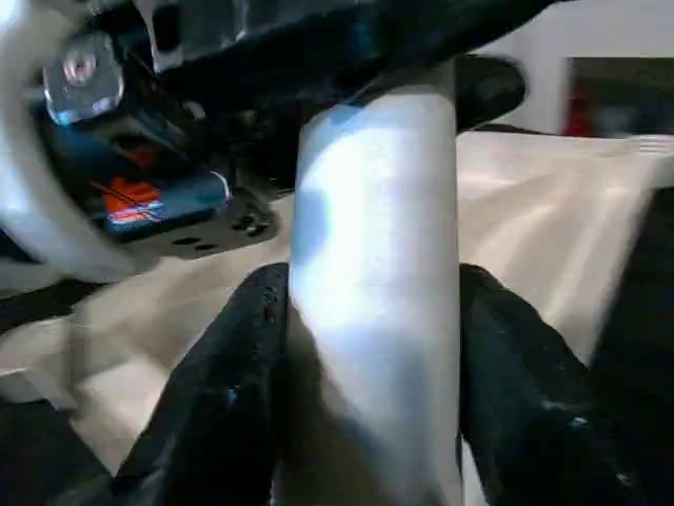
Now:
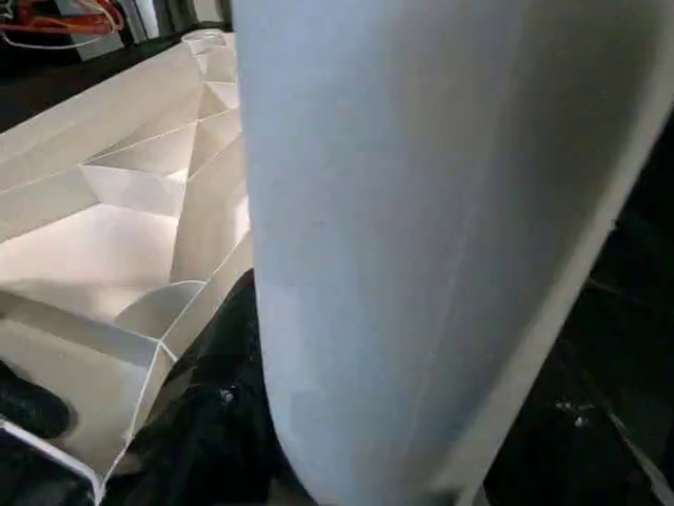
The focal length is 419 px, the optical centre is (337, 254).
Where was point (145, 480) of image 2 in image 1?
moved
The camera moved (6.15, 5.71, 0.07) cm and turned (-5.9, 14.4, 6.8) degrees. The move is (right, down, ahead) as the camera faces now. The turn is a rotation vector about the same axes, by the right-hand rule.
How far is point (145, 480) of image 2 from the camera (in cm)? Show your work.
Match in image 1: it moved, so can't triangulate
Depth by eye ≈ 5.1 cm
